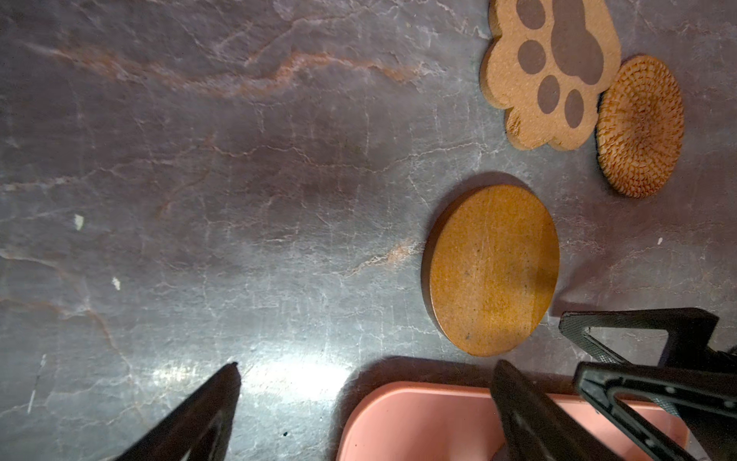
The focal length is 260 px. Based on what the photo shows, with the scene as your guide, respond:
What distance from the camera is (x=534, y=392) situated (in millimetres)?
75

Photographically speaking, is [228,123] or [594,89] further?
[594,89]

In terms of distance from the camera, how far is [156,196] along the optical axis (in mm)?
122

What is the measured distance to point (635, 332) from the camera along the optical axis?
0.818 feet

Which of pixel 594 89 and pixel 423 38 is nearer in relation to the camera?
pixel 423 38

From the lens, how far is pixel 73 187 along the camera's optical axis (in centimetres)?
11.2

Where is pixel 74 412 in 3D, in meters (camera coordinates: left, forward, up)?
(0.135, 0.120, -0.080)

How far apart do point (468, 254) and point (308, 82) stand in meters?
0.134

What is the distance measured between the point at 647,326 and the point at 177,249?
0.294 metres

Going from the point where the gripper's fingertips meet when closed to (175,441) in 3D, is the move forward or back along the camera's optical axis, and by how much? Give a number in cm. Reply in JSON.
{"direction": "back", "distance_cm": 2.9}

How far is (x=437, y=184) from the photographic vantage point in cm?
16.8

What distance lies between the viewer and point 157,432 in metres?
0.065

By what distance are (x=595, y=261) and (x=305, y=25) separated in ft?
0.901

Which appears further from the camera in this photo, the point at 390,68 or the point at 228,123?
the point at 390,68

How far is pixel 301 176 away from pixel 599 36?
23.6cm

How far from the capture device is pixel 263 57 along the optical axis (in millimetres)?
130

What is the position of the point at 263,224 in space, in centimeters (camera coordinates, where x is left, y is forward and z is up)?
(5.4, 13.7, 0.2)

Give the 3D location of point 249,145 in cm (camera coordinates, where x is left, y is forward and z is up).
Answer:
(5.9, 13.2, 3.9)

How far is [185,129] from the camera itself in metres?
0.123

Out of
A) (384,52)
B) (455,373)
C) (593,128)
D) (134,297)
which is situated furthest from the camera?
(593,128)

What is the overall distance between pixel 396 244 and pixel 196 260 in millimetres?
109

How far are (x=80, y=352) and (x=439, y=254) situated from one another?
0.185m

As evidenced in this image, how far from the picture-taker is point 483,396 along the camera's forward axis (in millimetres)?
179

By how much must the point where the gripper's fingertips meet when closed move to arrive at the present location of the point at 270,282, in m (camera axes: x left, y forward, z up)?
(0.051, 0.047, 0.024)

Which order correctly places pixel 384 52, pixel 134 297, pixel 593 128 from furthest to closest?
pixel 593 128 > pixel 384 52 > pixel 134 297

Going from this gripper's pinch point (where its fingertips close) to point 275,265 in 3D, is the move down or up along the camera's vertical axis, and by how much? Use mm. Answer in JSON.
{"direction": "up", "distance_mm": 32}

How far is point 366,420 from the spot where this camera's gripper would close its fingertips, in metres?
0.090
